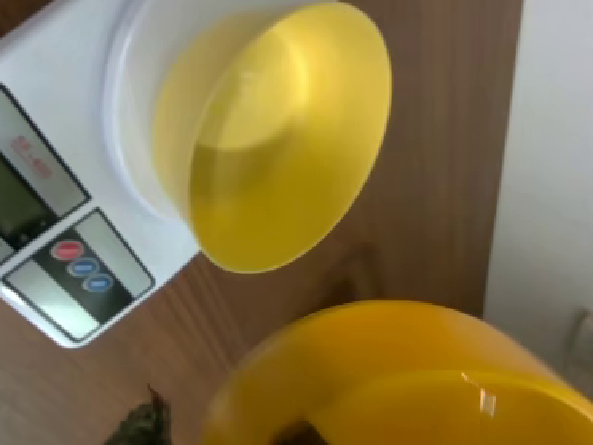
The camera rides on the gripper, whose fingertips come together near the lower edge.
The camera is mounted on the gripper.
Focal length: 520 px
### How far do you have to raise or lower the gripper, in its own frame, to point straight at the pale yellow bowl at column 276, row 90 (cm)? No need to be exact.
up: 3

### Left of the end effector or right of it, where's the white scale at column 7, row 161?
left

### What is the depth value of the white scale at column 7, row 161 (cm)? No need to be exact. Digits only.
21

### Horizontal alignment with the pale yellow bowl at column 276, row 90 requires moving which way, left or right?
right

